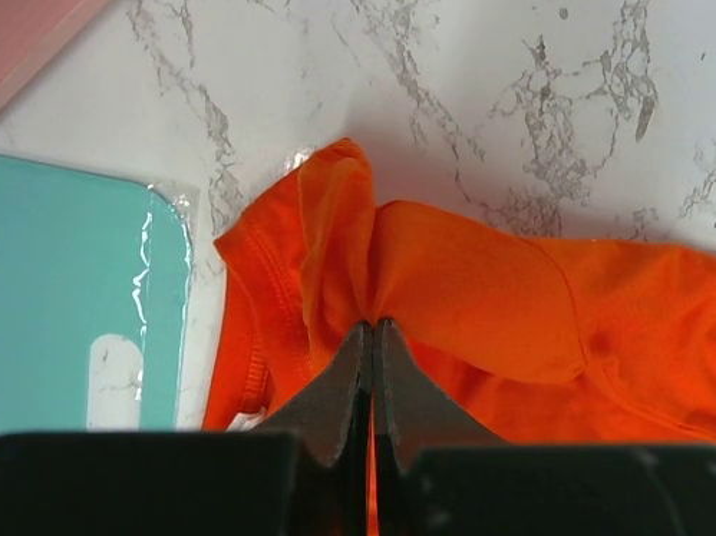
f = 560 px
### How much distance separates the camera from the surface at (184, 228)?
Close to 28.7 centimeters.

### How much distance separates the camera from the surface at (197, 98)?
Close to 26.9 centimeters.

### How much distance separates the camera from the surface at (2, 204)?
Close to 29.1 centimeters.

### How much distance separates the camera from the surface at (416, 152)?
Close to 26.7 centimeters.

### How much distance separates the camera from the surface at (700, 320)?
Close to 26.5 centimeters.

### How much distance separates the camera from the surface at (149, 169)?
Close to 28.0 centimeters.

